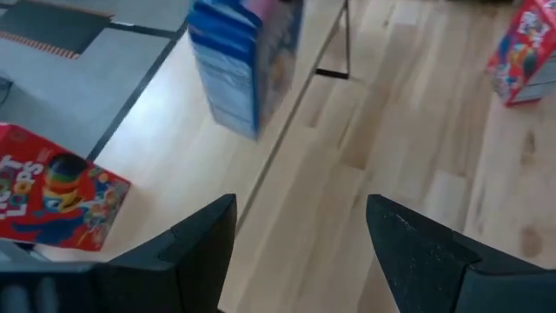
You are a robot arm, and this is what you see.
If the camera rolled a full turn around its lens axis, which side of the image would the red box at (62, 195) be on, left or right? Left.
Were the photo reflected across its horizontal midline, where would the red box at (62, 195) end up, right or left? Left.
